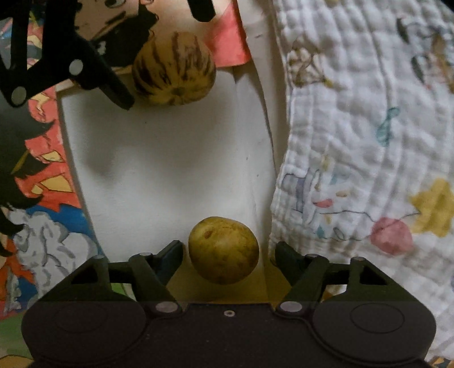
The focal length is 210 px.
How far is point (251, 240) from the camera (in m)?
0.148
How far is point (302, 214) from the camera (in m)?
0.128
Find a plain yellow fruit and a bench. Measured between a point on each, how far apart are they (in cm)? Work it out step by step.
Plain yellow fruit: at (224, 249), depth ≈ 13.7 cm
Bench: at (170, 158), depth ≈ 14.9 cm
Difference across the image ≈ 7.4 cm
Depth difference = 14.9 − 13.7 = 1.2 cm
Distance = √(difference across the image² + depth difference²) = √(7.4² + 1.2²) = 7.5 cm
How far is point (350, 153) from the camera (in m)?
0.097
